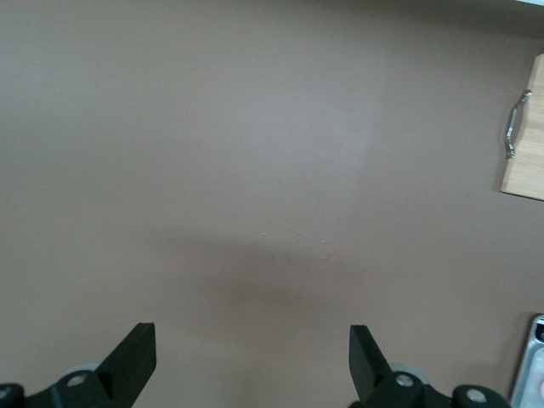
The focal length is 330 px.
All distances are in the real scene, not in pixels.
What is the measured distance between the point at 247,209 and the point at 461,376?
517 mm

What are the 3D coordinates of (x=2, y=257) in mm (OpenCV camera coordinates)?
(-528, 98, 635)

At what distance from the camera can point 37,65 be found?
60.0 centimetres

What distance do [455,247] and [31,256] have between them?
80.5cm

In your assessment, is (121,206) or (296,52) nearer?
(296,52)

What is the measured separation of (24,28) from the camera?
0.594 metres

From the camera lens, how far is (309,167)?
0.598 m

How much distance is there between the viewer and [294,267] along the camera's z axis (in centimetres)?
61.5

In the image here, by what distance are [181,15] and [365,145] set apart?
40.1 cm

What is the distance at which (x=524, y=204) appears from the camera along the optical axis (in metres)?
0.590

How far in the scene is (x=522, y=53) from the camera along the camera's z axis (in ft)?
1.861

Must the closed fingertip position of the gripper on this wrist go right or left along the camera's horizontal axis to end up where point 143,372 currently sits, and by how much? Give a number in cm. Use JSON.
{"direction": "left", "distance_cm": 4.5}

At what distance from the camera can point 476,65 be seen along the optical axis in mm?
571

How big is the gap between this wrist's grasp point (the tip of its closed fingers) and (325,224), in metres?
0.455

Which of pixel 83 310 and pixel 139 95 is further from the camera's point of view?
pixel 83 310

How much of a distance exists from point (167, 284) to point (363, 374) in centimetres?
56.2

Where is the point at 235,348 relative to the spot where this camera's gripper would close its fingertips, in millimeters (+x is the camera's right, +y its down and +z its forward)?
(-65, 209, 469)

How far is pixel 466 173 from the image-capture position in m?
0.589

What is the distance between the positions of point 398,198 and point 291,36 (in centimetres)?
34.6

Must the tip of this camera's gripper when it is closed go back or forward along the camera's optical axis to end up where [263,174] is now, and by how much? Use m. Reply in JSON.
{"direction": "forward", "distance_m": 0.438}

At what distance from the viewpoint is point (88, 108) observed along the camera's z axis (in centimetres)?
60.3

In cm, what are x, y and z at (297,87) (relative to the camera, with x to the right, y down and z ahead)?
(4.1, -21.5, 58.6)

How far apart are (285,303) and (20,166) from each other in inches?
22.17

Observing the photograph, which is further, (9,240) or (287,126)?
(9,240)

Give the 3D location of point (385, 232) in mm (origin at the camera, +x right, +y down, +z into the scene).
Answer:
(203, 46, 603)
